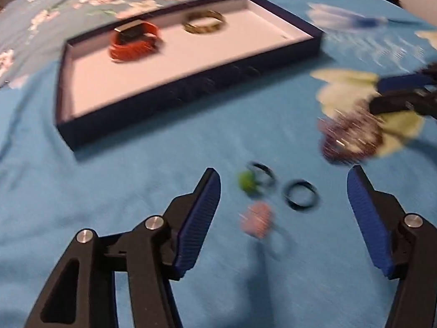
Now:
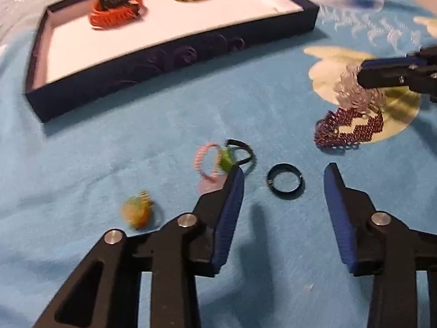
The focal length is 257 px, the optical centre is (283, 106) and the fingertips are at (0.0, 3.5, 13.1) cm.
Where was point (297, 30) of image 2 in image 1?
[305, 55]
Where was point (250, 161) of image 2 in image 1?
[269, 180]
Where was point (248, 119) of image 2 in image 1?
[265, 142]
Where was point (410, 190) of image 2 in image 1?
[415, 199]
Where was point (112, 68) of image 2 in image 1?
[137, 100]
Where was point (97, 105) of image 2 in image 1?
[124, 133]
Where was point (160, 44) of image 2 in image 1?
[180, 77]
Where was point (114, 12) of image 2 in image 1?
[132, 46]
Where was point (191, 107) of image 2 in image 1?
[213, 133]
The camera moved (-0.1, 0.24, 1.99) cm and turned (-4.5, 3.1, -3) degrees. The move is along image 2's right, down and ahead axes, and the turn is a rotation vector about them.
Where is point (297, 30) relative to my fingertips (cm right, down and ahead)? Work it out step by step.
Match in image 1: (305, 55)
Lens distortion: small
Without the rotation = (305, 55) rotated by (4.5, -3.1, 3) degrees = (295, 35)
Parallax in y = 35 - 30 = 5 px, too small to triangulate
Estimated depth ≈ 26.8 cm
Right of the camera ≈ 1.5 cm
Down from the camera ≈ -8.2 cm
Offset = (right, down, depth) - fingertips = (1.5, -8.2, 26.8) - (0.0, 3.5, 13.1) = (1.5, -11.7, 13.7) cm
Between the fingers? no
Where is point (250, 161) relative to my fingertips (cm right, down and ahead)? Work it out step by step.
Match in image 1: (269, 180)
Lens distortion: small
Without the rotation = (269, 180) rotated by (4.5, -3.1, 3) degrees = (252, 158)
Parallax in y = 158 - 161 = -3 px, too small to triangulate
Estimated depth ≈ 15.6 cm
Right of the camera = (x - centre x) · depth / focal length = (250 - 283) · 15.6 / 257 = -2.0 cm
Down from the camera = (y - centre y) · depth / focal length = (161 - 106) · 15.6 / 257 = 3.3 cm
Offset = (right, down, depth) - fingertips = (-2.0, 3.3, 15.6) - (0.0, 3.5, 13.1) = (-2.0, -0.2, 2.5) cm
Between the fingers? no
